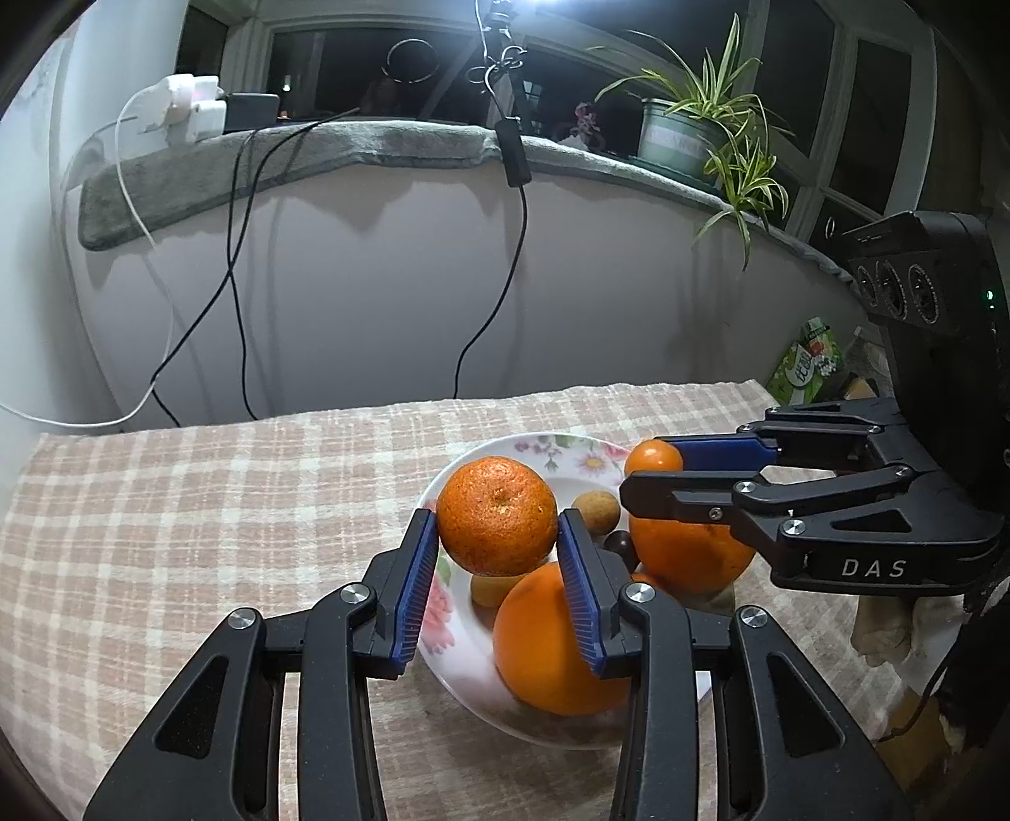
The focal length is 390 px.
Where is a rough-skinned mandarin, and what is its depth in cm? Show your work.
Pixel: (497, 516)
Edges: (437, 516), (557, 516)
Apparent size = 557 − 437 = 120 px
Physical size ≈ 3.6 cm
Depth = focal length × physical size ÷ apparent size = 390 × 3.6 ÷ 120 = 11.7 cm
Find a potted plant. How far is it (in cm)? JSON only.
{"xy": [689, 133], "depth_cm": 36.6}
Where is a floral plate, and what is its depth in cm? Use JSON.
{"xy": [556, 450], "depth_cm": 23.7}
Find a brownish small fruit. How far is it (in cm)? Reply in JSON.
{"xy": [597, 510], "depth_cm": 20.7}
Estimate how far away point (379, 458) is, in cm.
24.4
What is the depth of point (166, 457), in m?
0.20
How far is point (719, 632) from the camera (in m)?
0.07
